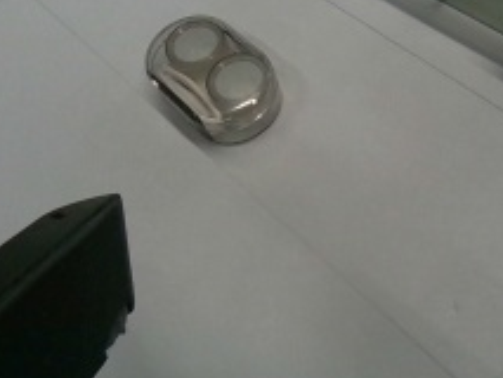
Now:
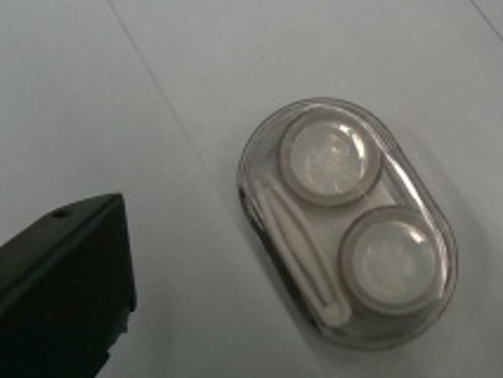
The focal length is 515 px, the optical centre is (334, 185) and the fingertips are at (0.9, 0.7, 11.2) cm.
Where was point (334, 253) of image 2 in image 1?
[205, 87]
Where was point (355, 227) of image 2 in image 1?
[214, 70]
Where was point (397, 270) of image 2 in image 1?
[243, 82]
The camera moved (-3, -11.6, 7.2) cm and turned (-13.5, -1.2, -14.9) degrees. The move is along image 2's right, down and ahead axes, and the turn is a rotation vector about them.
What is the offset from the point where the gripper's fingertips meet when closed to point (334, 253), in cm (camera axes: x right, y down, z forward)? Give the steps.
Match in image 1: (205, 87)
Lens distortion: small
With the camera's turn undone = (205, 87) rotated by (13.5, 1.2, 14.9) degrees = (254, -77)
Shift in y = -77 − 253 = -330 px
Pixels from centre = -77 − 185 = -262 px
Depth = (focal length × move down − pixels from centre × move ahead) / shift = (515 × (-11.6) − (-262) × 7.2) / (-330) = (-5974 − (-1886.4)) / (-330) = -4087.6 / (-330) = 12.4 cm
Right of the camera = (x − centre x) × depth / focal length = (334 − 334) × 12.4 / 515 = 0.0 cm
Down from the camera = (y − centre y) × depth / focal length = (253 − 185) × 12.4 / 515 = 1.6 cm
Offset = (right, down, depth) − fingertips = (0.0, 1.6, 12.4) − (0.9, 0.7, 11.2) = (-0.9, 0.9, 1.2) cm
If I closed now, would that point be between the fingertips? maybe
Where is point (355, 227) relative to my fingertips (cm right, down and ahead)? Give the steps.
Match in image 1: (214, 70)
Lens distortion: small
With the camera's turn undone = (214, 70) rotated by (13.5, 1.2, 14.9) degrees = (268, -94)
Shift in y = -94 − 227 = -321 px
Pixels from centre = -94 − 185 = -279 px
Depth = (focal length × move down − pixels from centre × move ahead) / shift = (515 × (-11.6) − (-279) × 7.2) / (-321) = (-5974 − (-2008.8)) / (-321) = -3965.2 / (-321) = 12.4 cm
Right of the camera = (x − centre x) × depth / focal length = (355 − 334) × 12.4 / 515 = 0.5 cm
Down from the camera = (y − centre y) × depth / focal length = (227 − 185) × 12.4 / 515 = 1.0 cm
Offset = (right, down, depth) − fingertips = (0.5, 1.0, 12.4) − (0.9, 0.7, 11.2) = (-0.4, 0.3, 1.2) cm
If I closed now, would that point be between the fingertips? maybe
